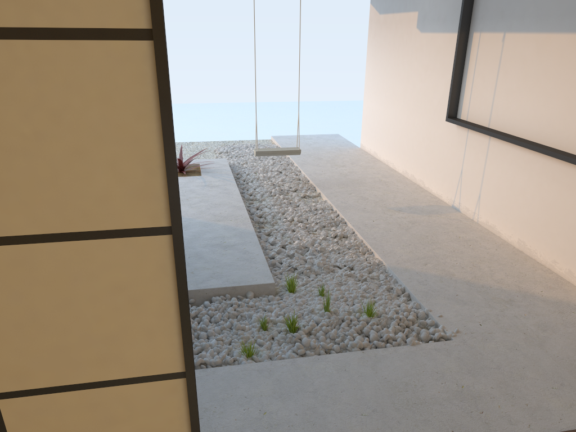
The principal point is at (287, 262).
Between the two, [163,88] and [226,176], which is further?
[226,176]

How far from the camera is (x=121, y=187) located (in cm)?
68

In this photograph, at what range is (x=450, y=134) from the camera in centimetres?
454

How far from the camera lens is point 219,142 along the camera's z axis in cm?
744

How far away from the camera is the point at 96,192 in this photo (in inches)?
26.8

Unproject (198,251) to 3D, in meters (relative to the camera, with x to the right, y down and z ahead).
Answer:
(-0.63, -0.08, 3.48)

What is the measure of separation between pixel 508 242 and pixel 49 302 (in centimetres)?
373

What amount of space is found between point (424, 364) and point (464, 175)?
2478 millimetres

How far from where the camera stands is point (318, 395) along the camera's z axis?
221cm

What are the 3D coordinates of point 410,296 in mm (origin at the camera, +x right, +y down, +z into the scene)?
(766, 208, 3107)

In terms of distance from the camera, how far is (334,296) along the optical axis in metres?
3.04

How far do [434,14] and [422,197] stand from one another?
5.57 feet

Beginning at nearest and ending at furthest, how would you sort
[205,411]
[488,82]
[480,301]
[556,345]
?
[205,411] < [556,345] < [480,301] < [488,82]

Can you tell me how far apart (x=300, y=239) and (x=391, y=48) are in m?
3.02

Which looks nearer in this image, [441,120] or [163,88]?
[163,88]

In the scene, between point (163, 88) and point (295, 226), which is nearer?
point (163, 88)

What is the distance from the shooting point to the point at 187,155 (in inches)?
262

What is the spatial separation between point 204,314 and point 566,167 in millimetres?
2465

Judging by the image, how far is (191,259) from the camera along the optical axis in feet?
11.0

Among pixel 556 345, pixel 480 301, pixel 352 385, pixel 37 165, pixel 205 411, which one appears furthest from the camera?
pixel 480 301

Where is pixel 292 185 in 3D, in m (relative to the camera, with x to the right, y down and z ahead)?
(0.05, -0.82, 5.26)

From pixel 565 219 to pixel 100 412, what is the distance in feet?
10.7

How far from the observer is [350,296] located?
3.06m
